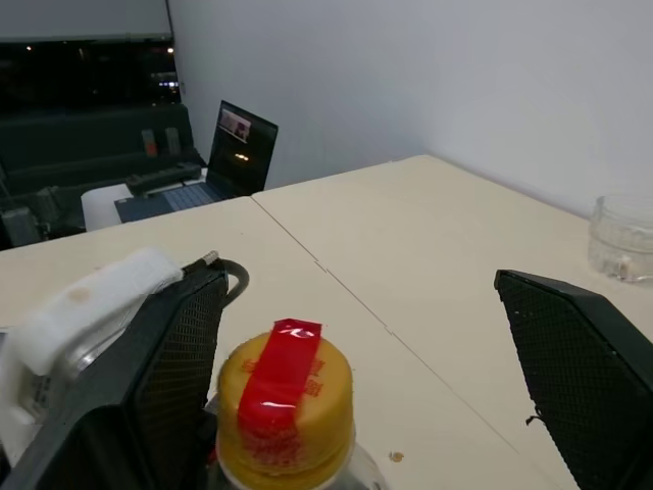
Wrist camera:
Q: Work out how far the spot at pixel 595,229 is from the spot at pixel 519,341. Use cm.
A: It's about 44.8 cm.
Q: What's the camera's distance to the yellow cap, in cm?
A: Roughly 7.7 cm.
